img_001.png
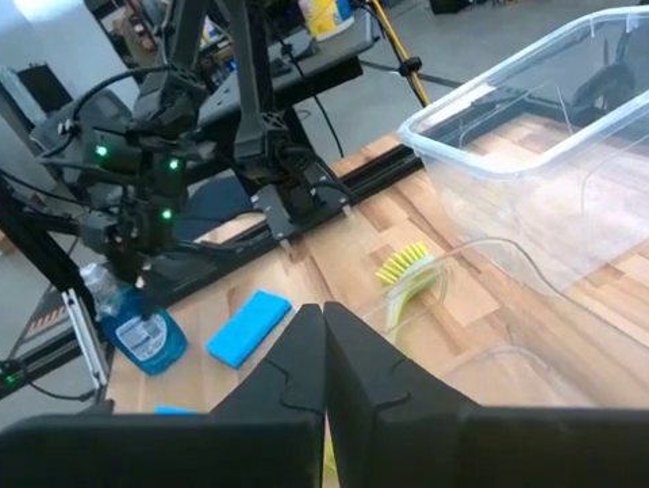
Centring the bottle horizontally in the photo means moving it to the right.
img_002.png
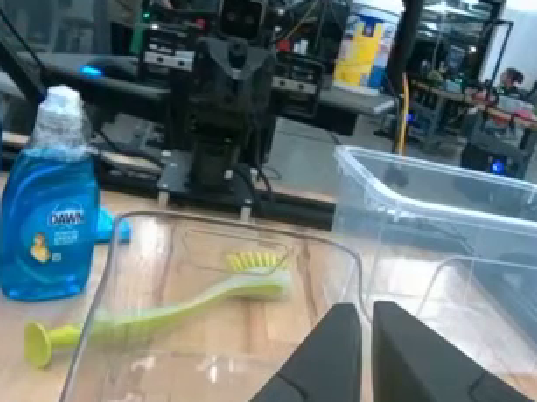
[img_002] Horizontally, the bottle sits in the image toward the left.
